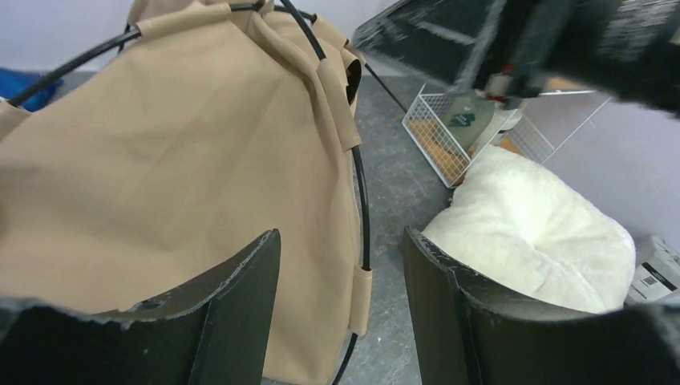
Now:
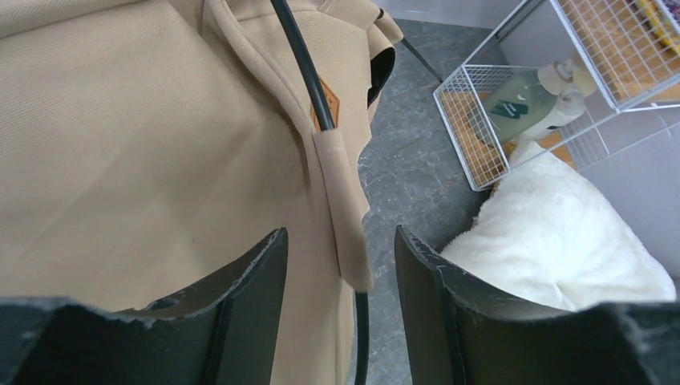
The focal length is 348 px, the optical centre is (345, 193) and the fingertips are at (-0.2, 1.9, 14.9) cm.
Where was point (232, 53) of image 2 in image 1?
[268, 47]
